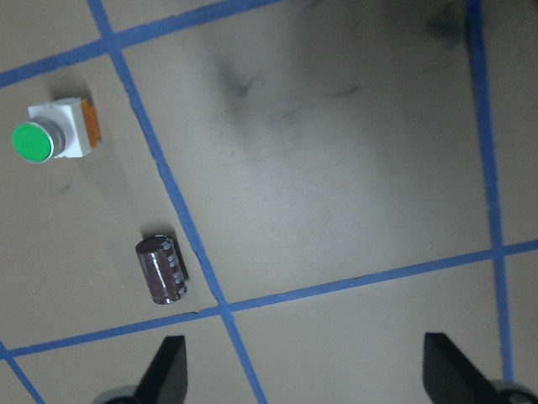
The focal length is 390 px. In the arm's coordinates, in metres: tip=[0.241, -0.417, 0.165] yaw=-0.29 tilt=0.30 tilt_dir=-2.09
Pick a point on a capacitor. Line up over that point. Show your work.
Capacitor: pixel (161, 263)
Where the gripper would land: (300, 196)
Offset right in the picture ≈ -0.110 m
Offset up in the picture ≈ -0.048 m
Picture right, in the arm's axes = (cos(yaw), sin(yaw)) = (cos(-0.29), sin(-0.29)) = (0.958, -0.286)
Picture up, in the arm's axes = (-sin(yaw), cos(yaw)) = (0.286, 0.958)
Move = offset right · picture right + offset up · picture up = -0.110 · (0.958, -0.286) + (-0.048) · (0.286, 0.958) = (-0.119, -0.015) m
Goal = tip + move = (0.241, -0.417) + (-0.119, -0.015) = (0.122, -0.432) m
Length of the move = √((-0.119)² + (-0.015)²) = 0.120 m
Lined up to begin with (within 0.02 m)? 0.120 ≥ 0.02, so no
